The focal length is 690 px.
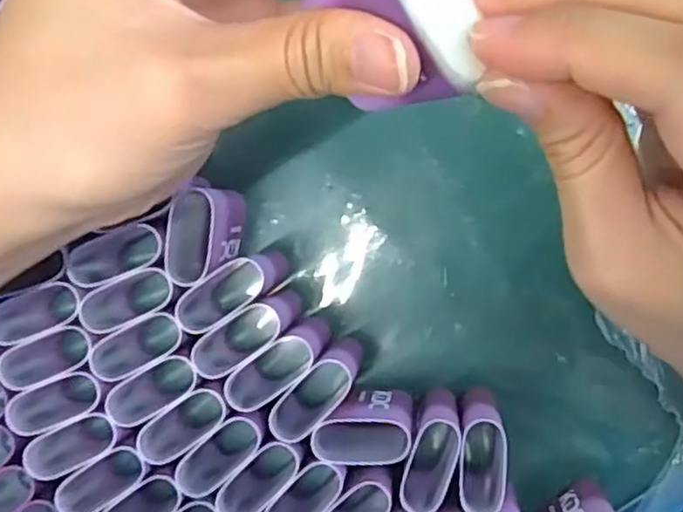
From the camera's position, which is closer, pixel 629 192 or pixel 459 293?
pixel 629 192

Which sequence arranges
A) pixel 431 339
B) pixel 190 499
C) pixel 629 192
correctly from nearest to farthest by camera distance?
pixel 629 192, pixel 190 499, pixel 431 339

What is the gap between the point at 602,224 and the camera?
0.151 meters

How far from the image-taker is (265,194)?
288mm

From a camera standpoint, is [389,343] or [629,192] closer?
[629,192]

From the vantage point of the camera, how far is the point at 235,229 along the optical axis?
273 mm

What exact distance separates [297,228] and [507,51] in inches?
6.52

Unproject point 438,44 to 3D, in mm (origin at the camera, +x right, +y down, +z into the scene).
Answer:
(21, -45, 142)

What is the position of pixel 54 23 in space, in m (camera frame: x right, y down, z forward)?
(-0.061, -0.050, 0.153)

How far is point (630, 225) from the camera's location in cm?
15.1

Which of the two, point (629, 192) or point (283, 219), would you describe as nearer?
point (629, 192)

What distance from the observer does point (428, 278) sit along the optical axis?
0.289m

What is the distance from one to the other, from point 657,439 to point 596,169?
0.169m

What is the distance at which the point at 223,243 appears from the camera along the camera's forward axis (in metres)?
0.265

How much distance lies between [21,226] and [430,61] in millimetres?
103

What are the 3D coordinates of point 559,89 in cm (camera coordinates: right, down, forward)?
(4.6, -3.5, 13.8)

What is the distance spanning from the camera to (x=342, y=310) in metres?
0.290

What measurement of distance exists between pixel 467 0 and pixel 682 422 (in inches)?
7.78

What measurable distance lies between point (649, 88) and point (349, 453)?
189mm

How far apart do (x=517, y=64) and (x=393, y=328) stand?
171 mm

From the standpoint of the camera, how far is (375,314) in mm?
290

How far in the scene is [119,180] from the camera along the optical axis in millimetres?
157

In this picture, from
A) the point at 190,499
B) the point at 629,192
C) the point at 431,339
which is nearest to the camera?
the point at 629,192
